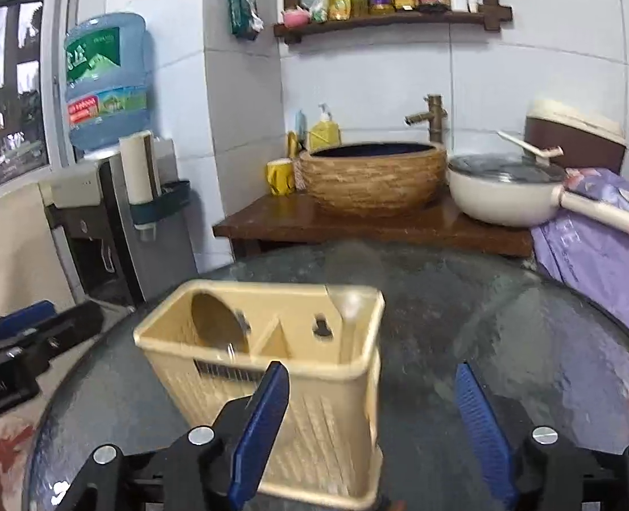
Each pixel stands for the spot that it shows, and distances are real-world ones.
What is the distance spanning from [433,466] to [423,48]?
111.4 centimetres

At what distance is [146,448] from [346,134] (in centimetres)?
109.5

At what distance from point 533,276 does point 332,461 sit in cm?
46.5

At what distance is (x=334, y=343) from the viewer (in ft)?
0.740

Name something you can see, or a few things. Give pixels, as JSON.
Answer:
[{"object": "glass table", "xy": [513, 341]}, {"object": "beige utensil holder", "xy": [281, 354]}]

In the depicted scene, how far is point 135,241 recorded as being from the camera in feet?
2.849

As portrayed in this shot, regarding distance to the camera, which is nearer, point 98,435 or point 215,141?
point 98,435

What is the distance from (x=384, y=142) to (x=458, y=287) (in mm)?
670

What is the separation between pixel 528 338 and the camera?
358 millimetres

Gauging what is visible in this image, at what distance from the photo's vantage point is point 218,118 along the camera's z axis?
0.915m

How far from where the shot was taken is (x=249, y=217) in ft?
3.133

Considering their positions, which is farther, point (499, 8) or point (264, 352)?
point (499, 8)

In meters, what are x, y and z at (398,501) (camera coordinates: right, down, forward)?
(0.057, 0.188, 0.214)

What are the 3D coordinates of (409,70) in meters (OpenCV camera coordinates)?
(0.282, -0.599, 0.982)

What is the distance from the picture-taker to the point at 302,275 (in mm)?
592

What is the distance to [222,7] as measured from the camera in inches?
31.92

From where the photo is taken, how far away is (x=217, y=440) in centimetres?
7.4

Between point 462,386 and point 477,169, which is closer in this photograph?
point 462,386
